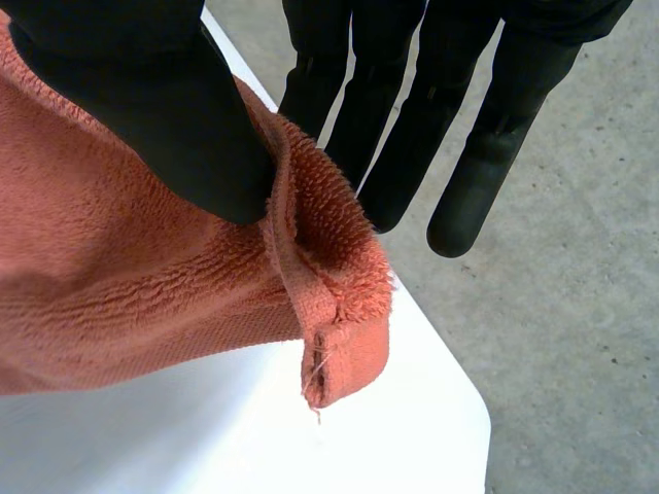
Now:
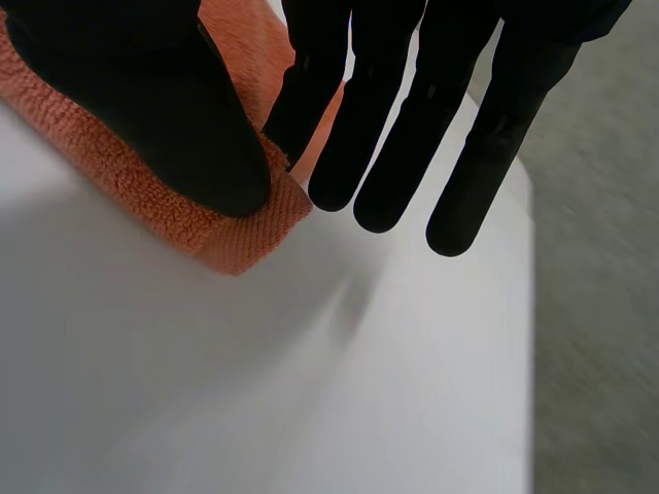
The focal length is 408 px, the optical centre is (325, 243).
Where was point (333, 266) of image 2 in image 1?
out of view
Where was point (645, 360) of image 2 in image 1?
out of view
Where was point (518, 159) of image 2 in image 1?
[484, 400]
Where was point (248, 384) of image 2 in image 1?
out of view
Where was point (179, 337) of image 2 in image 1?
out of view
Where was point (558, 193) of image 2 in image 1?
[517, 434]
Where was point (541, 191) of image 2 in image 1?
[503, 429]
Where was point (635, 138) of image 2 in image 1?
[576, 405]
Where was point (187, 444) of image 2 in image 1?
out of view
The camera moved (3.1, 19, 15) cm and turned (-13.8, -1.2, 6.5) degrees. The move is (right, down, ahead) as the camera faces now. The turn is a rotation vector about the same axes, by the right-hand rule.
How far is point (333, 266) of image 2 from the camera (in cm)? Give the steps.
In image 1: out of view, so can't triangulate
Depth by eye ≈ 18.7 cm
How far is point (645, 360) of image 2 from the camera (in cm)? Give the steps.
In image 1: out of view, so can't triangulate
Depth by eye ≈ 66.0 cm
